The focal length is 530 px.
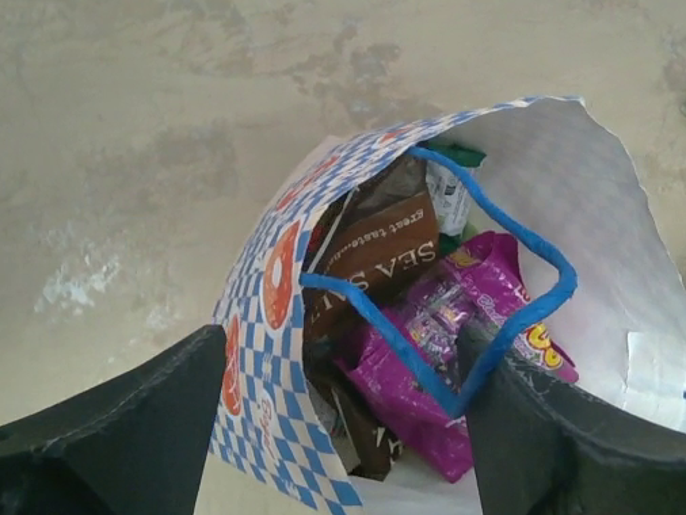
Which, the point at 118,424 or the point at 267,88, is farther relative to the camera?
the point at 267,88

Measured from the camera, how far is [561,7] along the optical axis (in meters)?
0.621

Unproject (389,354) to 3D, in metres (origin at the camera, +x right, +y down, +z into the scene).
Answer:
(0.033, 0.068, 0.370)

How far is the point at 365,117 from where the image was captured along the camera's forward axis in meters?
0.554

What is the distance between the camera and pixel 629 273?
35.4 centimetres

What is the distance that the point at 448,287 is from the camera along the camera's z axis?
36.9 centimetres

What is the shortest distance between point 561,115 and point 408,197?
5.30 inches

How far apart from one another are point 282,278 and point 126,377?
0.394ft

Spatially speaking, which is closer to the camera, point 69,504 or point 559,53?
point 69,504

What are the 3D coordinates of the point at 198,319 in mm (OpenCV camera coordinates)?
(-131, 56, 490)

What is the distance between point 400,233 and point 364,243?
29 mm

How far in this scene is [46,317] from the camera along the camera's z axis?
1.552ft

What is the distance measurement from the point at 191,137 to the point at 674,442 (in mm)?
512

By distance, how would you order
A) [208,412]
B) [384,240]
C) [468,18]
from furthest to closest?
[468,18]
[384,240]
[208,412]

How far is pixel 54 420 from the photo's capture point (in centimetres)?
8.2

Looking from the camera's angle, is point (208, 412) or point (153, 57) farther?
point (153, 57)

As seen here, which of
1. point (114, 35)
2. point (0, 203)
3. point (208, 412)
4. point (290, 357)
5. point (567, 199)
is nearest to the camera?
point (208, 412)

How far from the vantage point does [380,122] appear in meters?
0.555

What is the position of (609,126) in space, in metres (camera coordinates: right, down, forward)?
(0.312, -0.153, 0.596)

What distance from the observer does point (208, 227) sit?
0.508 metres

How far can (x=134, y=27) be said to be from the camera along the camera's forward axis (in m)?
0.538

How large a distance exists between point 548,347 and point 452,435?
94 mm

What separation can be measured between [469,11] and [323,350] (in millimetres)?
434
